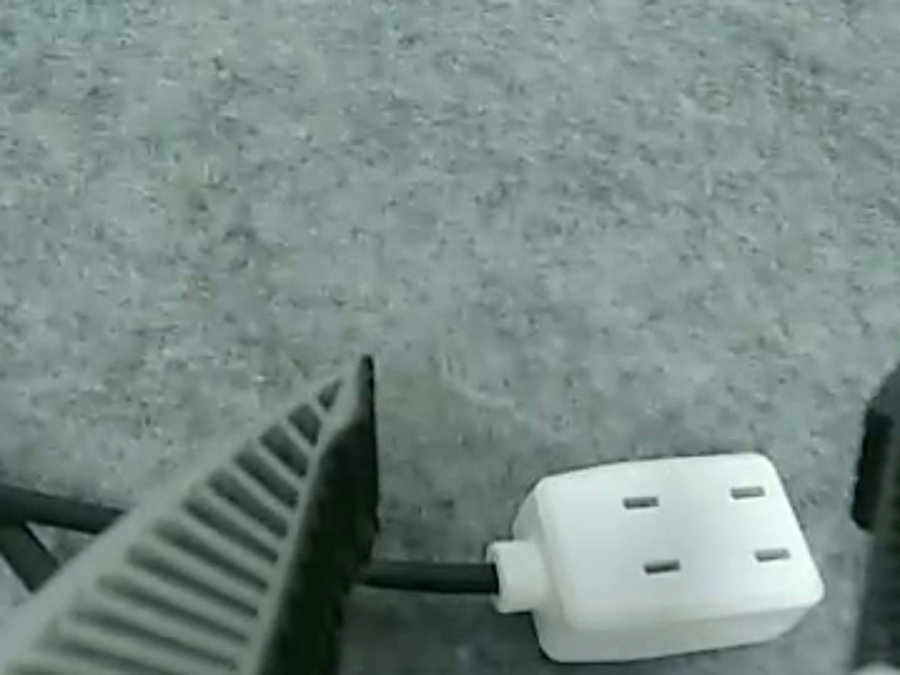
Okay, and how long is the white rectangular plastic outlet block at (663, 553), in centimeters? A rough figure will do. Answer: Approx. 5 cm
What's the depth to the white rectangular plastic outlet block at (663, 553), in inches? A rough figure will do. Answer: Approx. 8 in
